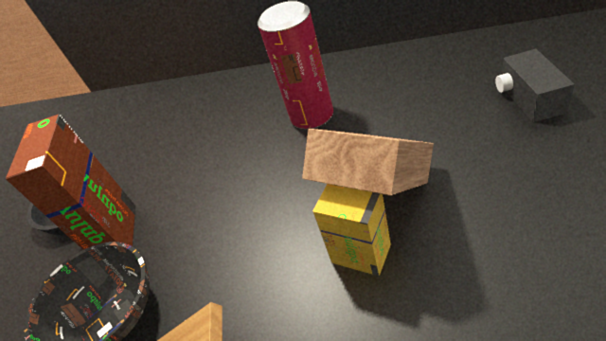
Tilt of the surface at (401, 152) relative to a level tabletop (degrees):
89
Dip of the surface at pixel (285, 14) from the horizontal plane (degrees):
0
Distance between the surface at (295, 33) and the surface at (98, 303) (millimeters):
313
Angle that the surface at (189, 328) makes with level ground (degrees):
30
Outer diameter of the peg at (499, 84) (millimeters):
17
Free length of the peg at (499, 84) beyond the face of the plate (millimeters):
10
